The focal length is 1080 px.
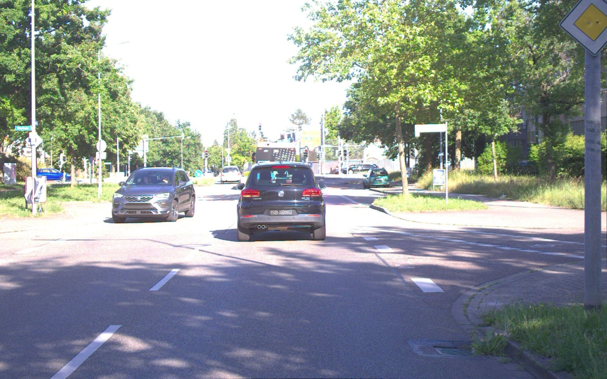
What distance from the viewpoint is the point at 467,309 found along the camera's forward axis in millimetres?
12106

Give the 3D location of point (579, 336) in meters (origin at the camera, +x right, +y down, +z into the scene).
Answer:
(2.04, 1.10, 7.97)

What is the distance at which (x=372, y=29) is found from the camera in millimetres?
39701

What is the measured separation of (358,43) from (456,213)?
28.7ft

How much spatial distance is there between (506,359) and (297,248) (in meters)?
12.0

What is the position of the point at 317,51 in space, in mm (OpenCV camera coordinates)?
(613, -5052, 40918)

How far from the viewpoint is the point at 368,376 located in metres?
8.22

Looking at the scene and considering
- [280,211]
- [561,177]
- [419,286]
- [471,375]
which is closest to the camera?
[471,375]

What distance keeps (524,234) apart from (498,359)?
15.9 meters

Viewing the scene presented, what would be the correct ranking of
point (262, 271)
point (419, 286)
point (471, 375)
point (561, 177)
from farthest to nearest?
point (561, 177), point (262, 271), point (419, 286), point (471, 375)

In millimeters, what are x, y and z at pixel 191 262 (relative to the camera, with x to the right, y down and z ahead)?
(-1831, 1266, 18027)

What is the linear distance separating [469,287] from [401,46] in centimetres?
2541

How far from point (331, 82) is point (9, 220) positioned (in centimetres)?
1535

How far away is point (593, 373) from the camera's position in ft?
24.2

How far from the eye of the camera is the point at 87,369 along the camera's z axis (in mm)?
8390

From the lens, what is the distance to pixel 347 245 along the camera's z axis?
2138 centimetres

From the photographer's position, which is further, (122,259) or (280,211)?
(280,211)

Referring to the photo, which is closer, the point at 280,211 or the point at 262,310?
the point at 262,310

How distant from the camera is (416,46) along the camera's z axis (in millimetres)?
38311

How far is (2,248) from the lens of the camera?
22569 mm

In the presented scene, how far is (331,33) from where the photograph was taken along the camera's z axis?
133ft

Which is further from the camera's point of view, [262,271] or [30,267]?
[30,267]

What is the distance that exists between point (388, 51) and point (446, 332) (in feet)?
114
